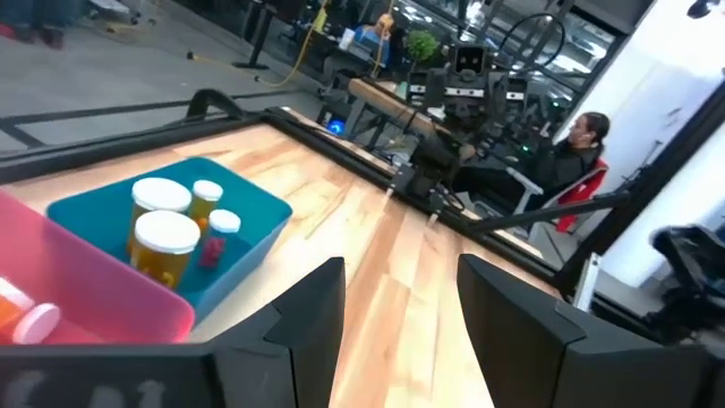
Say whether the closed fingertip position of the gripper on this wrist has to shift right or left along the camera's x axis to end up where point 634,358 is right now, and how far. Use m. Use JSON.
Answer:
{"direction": "right", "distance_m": 0.022}

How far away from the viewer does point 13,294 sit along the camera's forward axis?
0.750ft

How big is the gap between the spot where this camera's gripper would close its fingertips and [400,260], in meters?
0.468

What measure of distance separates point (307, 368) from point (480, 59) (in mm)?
604

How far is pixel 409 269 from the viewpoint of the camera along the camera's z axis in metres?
0.561

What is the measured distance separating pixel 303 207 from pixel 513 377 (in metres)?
0.513

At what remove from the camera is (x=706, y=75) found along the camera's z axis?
3.535 m

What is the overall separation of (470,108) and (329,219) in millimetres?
282

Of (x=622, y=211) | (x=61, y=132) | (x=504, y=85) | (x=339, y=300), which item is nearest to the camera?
(x=339, y=300)

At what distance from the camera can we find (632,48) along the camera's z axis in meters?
3.630

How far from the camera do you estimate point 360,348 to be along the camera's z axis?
1.236 feet

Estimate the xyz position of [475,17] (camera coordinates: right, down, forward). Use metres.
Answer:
(1.361, -2.370, 4.528)

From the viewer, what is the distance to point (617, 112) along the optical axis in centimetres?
372.9

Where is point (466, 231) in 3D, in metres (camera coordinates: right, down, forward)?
(0.218, 0.051, 0.798)

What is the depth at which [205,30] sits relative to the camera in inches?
180.26

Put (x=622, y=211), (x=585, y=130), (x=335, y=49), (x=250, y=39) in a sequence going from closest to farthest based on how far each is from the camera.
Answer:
(x=622, y=211) → (x=585, y=130) → (x=335, y=49) → (x=250, y=39)

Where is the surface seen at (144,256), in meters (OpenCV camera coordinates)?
(-0.172, 0.038, 0.283)

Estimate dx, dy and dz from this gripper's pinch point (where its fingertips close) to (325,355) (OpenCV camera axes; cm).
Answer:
(-1.9, 1.3, -3.0)

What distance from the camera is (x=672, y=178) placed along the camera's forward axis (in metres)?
0.681

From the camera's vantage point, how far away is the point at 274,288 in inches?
15.46

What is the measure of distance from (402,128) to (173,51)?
291.2 cm

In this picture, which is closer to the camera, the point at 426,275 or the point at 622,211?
the point at 426,275

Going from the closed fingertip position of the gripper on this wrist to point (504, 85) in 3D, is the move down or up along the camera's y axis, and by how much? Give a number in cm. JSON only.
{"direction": "up", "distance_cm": 20.2}

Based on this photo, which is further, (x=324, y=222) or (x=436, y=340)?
(x=324, y=222)

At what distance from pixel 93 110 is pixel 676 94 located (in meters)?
4.826

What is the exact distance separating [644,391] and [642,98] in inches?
183.48

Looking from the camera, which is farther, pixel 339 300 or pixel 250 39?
pixel 250 39
